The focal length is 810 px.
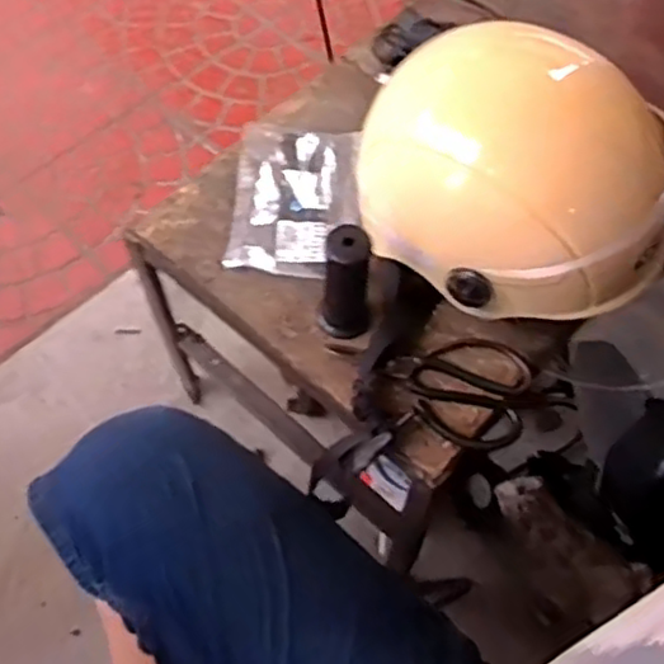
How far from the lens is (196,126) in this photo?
1256 mm

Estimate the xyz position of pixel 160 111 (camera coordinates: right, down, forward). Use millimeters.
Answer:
(-267, -344, 1269)

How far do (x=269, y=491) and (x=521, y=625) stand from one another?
481mm

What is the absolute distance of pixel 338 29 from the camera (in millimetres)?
1368

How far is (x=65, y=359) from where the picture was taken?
105.4 centimetres

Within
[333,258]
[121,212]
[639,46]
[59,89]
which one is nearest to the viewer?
[333,258]

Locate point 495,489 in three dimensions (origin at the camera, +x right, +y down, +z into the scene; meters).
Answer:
(0.194, 0.187, 0.965)

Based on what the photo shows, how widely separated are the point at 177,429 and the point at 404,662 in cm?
23.5

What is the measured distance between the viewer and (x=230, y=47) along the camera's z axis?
135.2cm

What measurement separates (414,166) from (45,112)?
888 millimetres

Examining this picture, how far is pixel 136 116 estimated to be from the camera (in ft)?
4.203

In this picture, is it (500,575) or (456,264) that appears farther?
(500,575)

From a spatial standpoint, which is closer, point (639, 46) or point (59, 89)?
point (639, 46)

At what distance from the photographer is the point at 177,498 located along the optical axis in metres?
0.564

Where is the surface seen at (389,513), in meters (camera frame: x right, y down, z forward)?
(0.058, 0.184, 0.824)

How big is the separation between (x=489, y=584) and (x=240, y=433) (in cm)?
34.8

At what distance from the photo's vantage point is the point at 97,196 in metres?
1.191

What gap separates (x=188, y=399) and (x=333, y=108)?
436 mm

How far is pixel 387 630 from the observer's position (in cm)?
58.8

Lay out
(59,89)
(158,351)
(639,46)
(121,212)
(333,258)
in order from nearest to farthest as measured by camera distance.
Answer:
1. (333,258)
2. (639,46)
3. (158,351)
4. (121,212)
5. (59,89)

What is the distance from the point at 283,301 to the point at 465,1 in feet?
1.295

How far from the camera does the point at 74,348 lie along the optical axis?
106.0 cm
